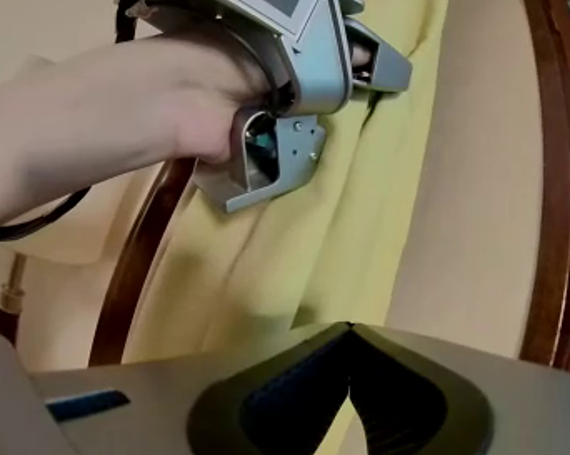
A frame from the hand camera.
Quick sanity check: point <182, 164> more than 19cm out from the camera?
1: No
2: Yes

2

distance point <232, 139> and point <544, 12>
1: 51.3cm
2: 77.2cm
3: 34.1cm

1

Say which is nearer to the lens: point <489, 242> or point <432, 157>.
1: point <432, 157>
2: point <489, 242>

2

Between point <527, 44> and point <232, 139>, what's closest to the camera?
1: point <527, 44>
2: point <232, 139>

2

In this picture, how far from the camera is point <552, 225>?
1: 8.5cm
2: 15.0cm
3: 4.8cm

2

